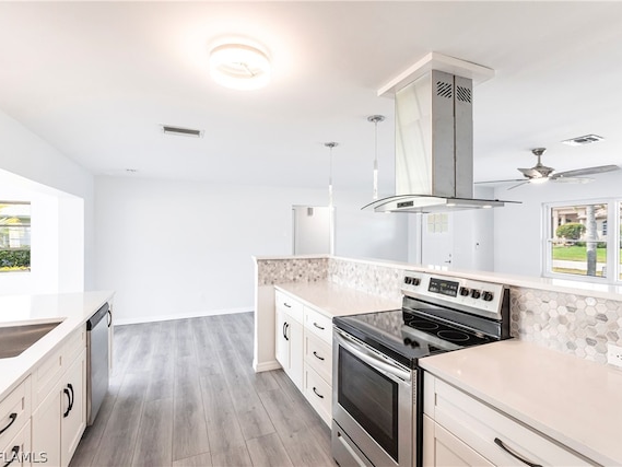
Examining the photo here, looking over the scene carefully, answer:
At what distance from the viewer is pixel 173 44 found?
5.09 feet

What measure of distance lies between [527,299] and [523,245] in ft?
17.2

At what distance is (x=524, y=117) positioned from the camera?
2523 millimetres

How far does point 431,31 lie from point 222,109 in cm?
154

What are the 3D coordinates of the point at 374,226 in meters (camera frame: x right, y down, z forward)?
(1.42, -0.15, 7.03)

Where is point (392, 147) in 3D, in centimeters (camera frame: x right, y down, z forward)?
(88, -92, 334)

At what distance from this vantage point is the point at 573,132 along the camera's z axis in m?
2.92

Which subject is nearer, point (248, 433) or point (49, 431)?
point (49, 431)

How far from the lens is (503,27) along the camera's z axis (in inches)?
55.6

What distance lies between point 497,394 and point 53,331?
2.23 metres

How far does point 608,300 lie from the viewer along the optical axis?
1271 mm

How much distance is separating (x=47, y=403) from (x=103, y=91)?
5.96ft

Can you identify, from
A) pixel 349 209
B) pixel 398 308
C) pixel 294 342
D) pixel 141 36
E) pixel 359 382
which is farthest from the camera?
pixel 349 209

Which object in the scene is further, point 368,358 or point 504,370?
point 368,358

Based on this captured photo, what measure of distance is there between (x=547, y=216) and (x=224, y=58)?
623cm

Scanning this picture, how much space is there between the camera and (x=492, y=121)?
8.62ft

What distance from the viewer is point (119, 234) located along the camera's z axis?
16.8 feet

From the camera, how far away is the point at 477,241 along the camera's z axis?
20.5 ft

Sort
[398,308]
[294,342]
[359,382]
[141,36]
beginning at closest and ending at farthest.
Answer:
1. [141,36]
2. [359,382]
3. [398,308]
4. [294,342]

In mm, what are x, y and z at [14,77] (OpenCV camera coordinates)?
(-1711, -905, 1885)

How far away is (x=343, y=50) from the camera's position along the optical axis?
5.27 feet

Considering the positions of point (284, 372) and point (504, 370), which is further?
point (284, 372)

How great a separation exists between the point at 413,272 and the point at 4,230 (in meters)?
5.82
